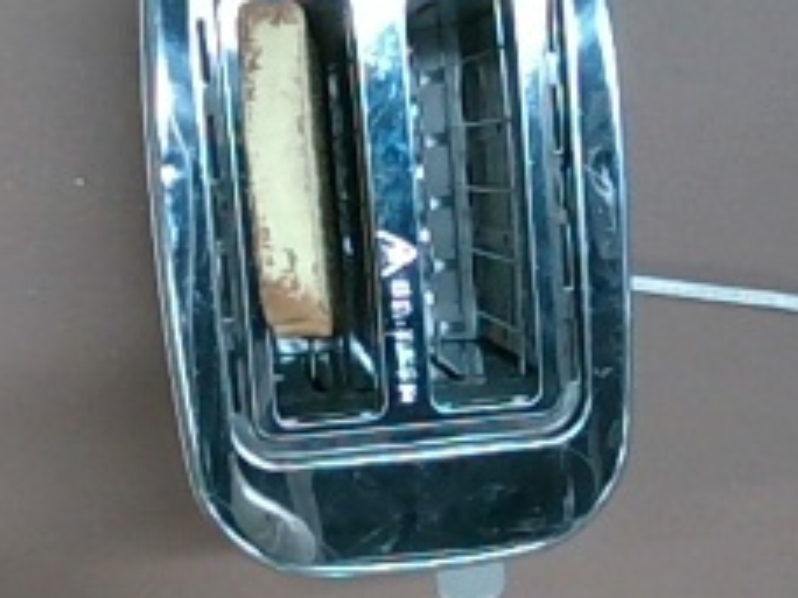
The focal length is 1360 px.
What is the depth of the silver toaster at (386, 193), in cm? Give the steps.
Real span ≈ 15.4 cm
Edge pixels: (151, 209), (623, 177)
Span in the image = sqrt((623 - 151)^2 + (209 - 177)^2) = 473 px
Distance from the camera = focal length * real span / span in the image = 1360 * 15.4 / 473 = 44.3 cm
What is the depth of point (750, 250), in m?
0.622
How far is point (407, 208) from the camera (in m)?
0.437
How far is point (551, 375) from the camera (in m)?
0.451
